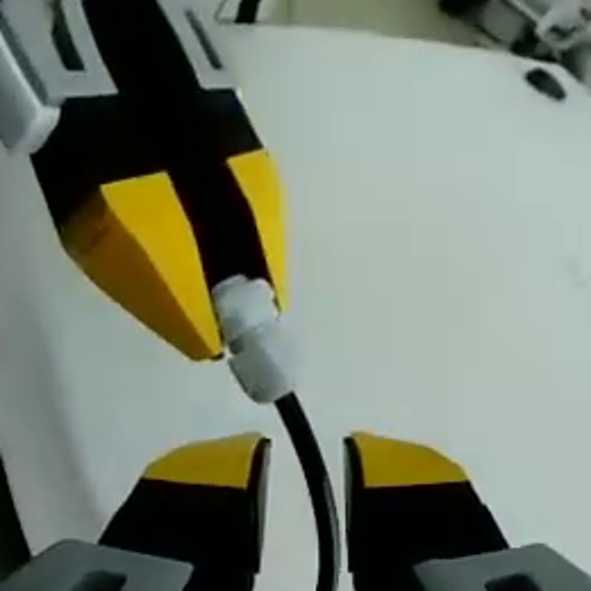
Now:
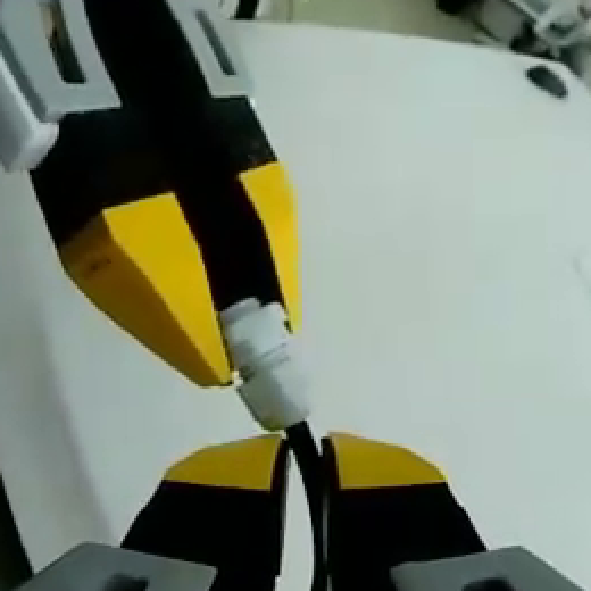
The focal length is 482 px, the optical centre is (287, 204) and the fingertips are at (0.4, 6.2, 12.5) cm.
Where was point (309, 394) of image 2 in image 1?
[296, 367]
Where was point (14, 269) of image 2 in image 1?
[20, 269]
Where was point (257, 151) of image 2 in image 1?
[244, 138]
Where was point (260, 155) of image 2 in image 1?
[247, 143]
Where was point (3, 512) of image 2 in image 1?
[3, 502]
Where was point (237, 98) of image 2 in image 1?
[225, 90]
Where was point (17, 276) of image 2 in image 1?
[22, 275]
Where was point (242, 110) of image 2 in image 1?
[229, 101]
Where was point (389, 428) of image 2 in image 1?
[399, 426]
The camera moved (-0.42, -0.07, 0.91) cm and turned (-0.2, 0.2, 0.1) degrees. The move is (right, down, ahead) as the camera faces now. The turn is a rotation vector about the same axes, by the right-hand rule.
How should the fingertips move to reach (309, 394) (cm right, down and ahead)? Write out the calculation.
In image 1: (296, 367)
Lens distortion: too large to triangulate
Estimated depth ≈ 11.2 cm
Right of the camera ≈ 0.5 cm
Down from the camera ≈ 4.7 cm
Offset = (right, down, depth) - fingertips = (0.5, 4.7, 11.2) - (0.4, 6.2, 12.5) = (0.1, -1.5, -1.3) cm
Is that point where the fingertips would close? maybe
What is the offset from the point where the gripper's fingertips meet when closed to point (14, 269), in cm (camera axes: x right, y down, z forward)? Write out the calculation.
In image 1: (20, 269)
Lens distortion: too large to triangulate
Estimated depth ≈ 28.4 cm
Right of the camera ≈ -18.3 cm
Down from the camera ≈ 4.4 cm
Offset = (right, down, depth) - fingertips = (-18.3, 4.4, 28.4) - (0.4, 6.2, 12.5) = (-18.7, -1.8, 15.9) cm
Is that point where the fingertips would close? no
